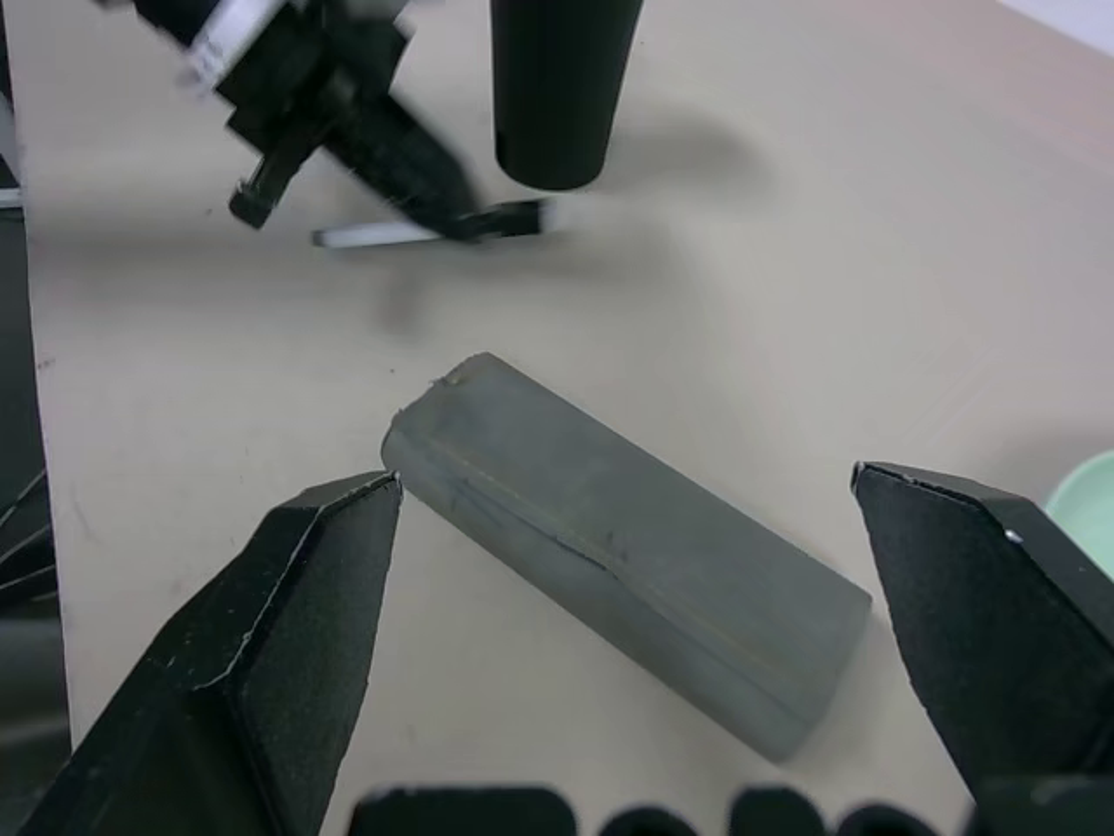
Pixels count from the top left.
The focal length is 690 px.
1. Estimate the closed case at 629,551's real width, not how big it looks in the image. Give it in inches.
about 2.2 inches
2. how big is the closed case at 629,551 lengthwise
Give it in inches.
about 6.2 inches
